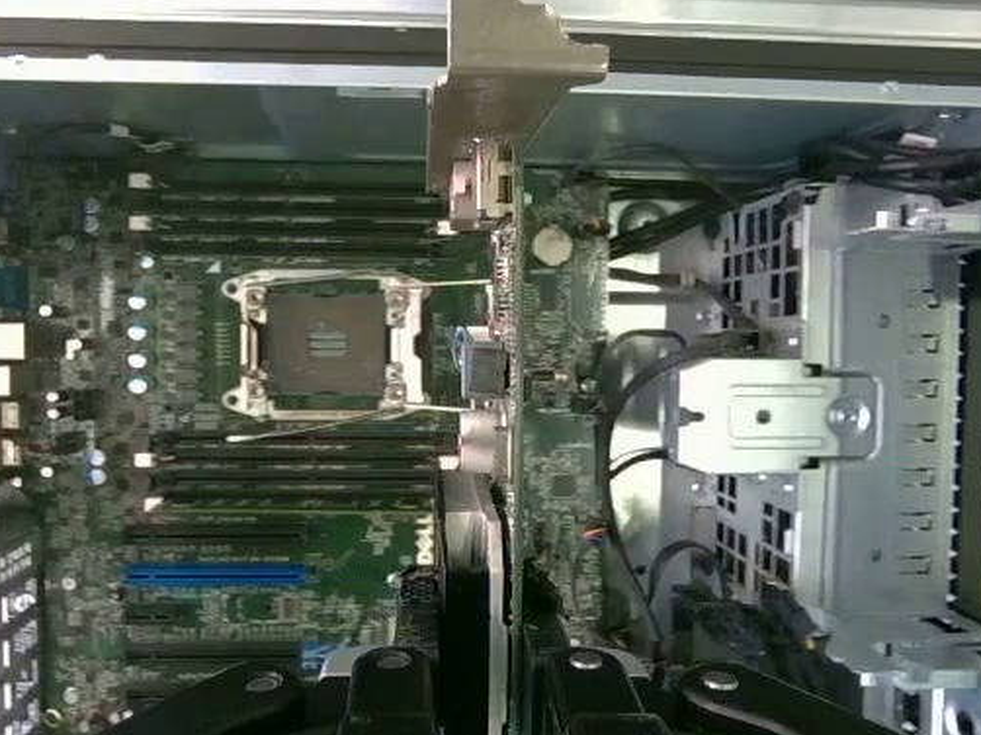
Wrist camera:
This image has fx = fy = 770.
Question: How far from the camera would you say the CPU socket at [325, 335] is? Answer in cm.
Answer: roughly 38.6 cm

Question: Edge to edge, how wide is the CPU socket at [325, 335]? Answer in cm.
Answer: roughly 8.6 cm

